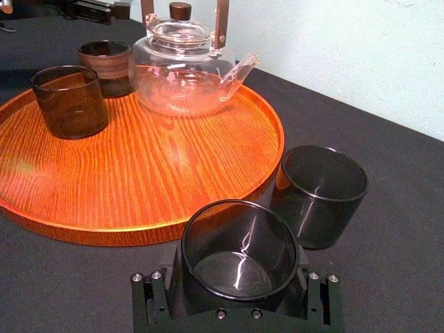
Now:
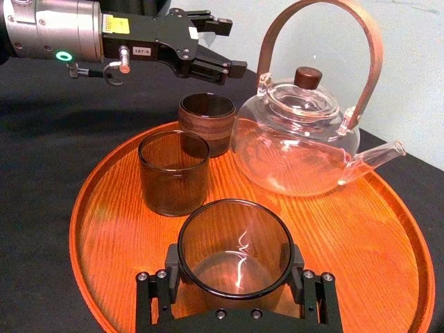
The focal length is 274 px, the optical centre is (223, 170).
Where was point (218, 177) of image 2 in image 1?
[120, 110]
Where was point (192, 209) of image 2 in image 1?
[93, 131]
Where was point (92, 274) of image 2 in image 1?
out of view
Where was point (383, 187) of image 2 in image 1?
[263, 103]
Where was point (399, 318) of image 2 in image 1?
[254, 180]
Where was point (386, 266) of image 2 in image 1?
[253, 152]
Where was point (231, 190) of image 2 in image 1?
[132, 119]
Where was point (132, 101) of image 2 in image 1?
[43, 61]
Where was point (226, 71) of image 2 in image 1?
[109, 10]
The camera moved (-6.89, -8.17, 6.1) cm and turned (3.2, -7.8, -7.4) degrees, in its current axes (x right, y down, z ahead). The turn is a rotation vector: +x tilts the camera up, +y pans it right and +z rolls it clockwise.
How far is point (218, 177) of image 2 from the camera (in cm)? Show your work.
Same point in image 1: (120, 110)
Lens distortion: small
With the camera's turn undone = (120, 110) rotated by (-3.2, 7.8, 7.4) degrees = (169, 118)
Parallax in y = 118 − 177 = -59 px
Pixels from centre = 118 − 170 = -52 px
Depth = (focal length × move down − pixels from centre × move ahead) ÷ parallax = (274 × (-8.17) − (-52) × 6.1) ÷ (-59) = (-2238.58 − (-317.2)) ÷ (-59) = -1921.38 ÷ (-59) = 32.6 cm
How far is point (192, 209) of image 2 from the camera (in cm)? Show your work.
Same point in image 1: (93, 131)
Lens distortion: small
With the camera's turn undone = (93, 131) rotated by (-3.2, 7.8, 7.4) degrees = (142, 135)
Parallax in y = 135 − 209 = -74 px
Pixels from centre = 135 − 170 = -35 px
Depth = (focal length × move down − pixels from centre × move ahead) ÷ parallax = (274 × (-8.17) − (-35) × 6.1) ÷ (-74) = (-2238.58 − (-213.5)) ÷ (-74) = -2025.08 ÷ (-74) = 27.4 cm
